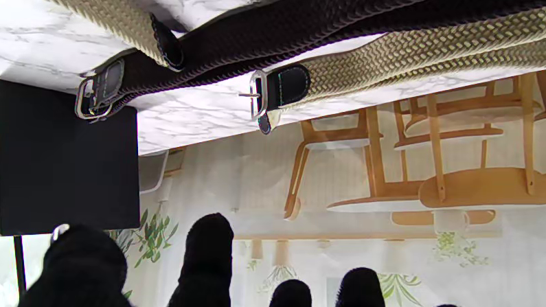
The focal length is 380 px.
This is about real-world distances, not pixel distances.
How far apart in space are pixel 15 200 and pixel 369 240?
505mm

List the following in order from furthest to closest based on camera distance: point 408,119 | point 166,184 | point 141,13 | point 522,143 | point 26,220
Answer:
point 166,184 → point 408,119 → point 522,143 → point 26,220 → point 141,13

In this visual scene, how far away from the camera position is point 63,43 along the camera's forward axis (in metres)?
0.291

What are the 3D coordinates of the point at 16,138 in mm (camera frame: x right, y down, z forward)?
(-242, -14, 353)

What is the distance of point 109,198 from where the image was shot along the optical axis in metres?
0.416

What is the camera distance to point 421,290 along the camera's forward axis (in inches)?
22.39

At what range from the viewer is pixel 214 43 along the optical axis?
262 mm

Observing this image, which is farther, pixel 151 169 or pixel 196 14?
pixel 151 169

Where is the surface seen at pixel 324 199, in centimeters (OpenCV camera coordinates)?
(9.4, 8.6, 68.6)

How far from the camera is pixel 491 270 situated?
539mm

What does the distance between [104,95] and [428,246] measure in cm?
50.7

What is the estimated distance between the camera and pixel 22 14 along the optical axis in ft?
0.817

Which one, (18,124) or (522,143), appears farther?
(522,143)

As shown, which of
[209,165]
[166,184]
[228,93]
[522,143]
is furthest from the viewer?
[166,184]

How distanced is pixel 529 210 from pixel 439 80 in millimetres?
297

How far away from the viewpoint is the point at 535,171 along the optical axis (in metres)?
0.553

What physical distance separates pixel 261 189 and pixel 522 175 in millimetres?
442

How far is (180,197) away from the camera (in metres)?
0.886

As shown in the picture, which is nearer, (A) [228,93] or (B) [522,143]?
(A) [228,93]

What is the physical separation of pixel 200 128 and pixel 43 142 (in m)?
0.240

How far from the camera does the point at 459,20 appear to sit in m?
0.215

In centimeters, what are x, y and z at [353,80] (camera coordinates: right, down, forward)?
(6.5, -5.8, 31.6)

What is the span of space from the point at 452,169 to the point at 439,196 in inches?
1.80
